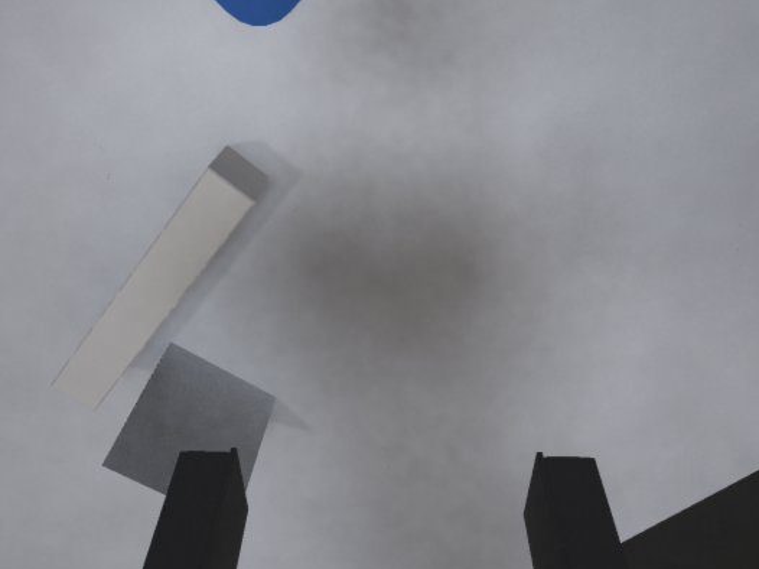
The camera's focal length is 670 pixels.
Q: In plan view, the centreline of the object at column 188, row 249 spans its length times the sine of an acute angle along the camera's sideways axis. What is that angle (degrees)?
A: approximately 43 deg
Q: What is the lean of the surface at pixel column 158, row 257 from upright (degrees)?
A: approximately 90 deg
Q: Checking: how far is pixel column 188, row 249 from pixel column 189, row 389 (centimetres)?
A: approximately 8 centimetres
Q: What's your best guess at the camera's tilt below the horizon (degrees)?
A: approximately 67 deg
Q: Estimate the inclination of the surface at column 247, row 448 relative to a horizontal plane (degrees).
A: approximately 78 deg
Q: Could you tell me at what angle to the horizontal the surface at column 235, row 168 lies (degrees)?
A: approximately 90 deg
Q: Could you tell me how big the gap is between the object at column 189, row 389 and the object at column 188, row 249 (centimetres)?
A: approximately 1 centimetre
